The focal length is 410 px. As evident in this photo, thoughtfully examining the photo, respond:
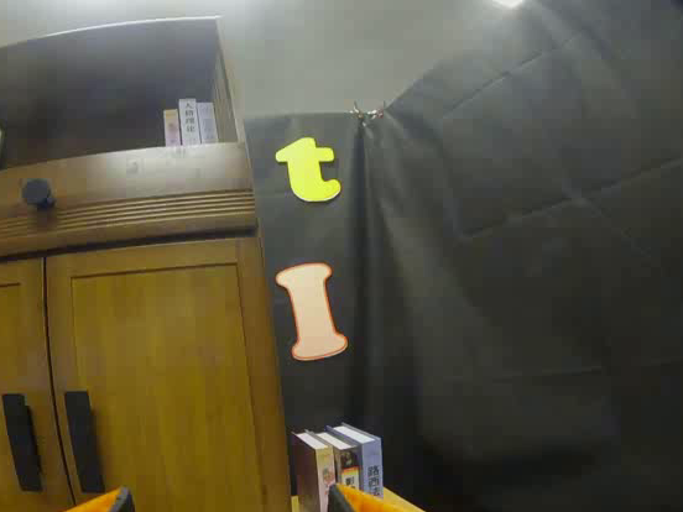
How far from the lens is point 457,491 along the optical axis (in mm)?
830

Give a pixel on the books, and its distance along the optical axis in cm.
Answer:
(342, 468), 58.0 cm

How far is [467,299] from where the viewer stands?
0.948 meters

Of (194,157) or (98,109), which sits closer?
(194,157)

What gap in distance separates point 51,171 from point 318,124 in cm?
112.3

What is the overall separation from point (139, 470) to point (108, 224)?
0.367 m

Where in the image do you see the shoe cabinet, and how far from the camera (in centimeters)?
(90, 406), 37.4 centimeters

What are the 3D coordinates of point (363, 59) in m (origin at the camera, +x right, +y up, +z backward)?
(0.159, 0.976, -1.566)

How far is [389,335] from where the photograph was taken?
45.37 inches

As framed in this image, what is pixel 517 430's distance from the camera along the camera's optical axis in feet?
2.476

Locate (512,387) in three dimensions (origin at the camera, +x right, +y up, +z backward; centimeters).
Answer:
(40.5, -30.5, -79.6)

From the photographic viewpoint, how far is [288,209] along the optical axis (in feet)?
4.207

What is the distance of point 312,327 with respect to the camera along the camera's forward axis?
118.9cm

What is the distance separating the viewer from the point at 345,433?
68.6cm

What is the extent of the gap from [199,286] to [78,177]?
0.247 m

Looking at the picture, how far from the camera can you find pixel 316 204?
1.305 meters

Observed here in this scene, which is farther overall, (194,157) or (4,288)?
(194,157)

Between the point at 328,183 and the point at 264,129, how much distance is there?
34.4cm

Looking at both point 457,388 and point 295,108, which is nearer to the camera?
point 457,388
